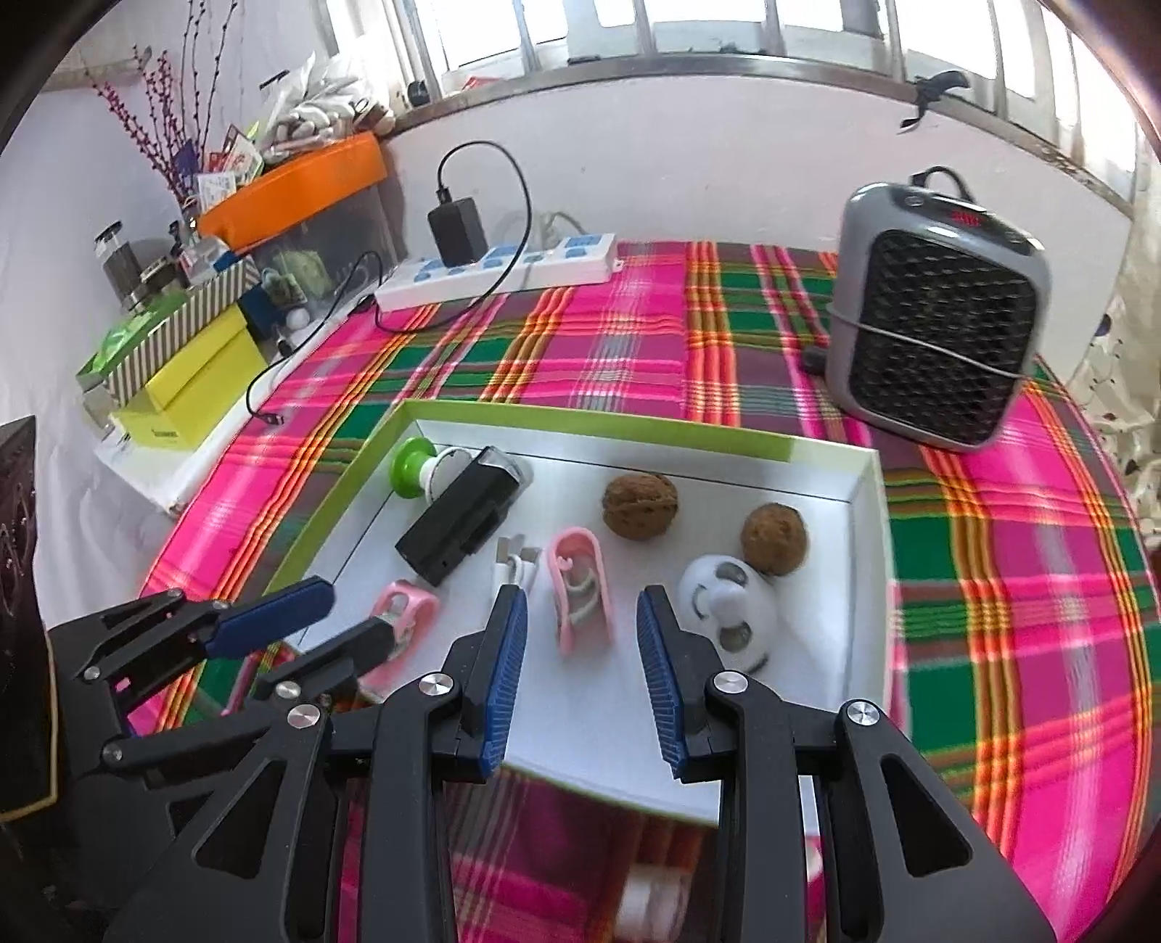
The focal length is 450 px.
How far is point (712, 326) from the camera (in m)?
0.298
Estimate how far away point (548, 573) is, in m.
0.188
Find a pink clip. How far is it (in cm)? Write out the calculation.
Location: (574, 551)
Edges: (553, 594), (606, 586)
Size in pixels = √((606 − 553)² + (594 − 586)²) = 54 px
Physical size ≈ 2.1 cm
Distance = focal length × physical size / size in pixels = 450 × 2.1 / 54 = 17.5 cm
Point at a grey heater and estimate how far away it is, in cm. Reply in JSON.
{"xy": [916, 263], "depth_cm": 13.4}
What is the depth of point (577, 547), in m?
0.177
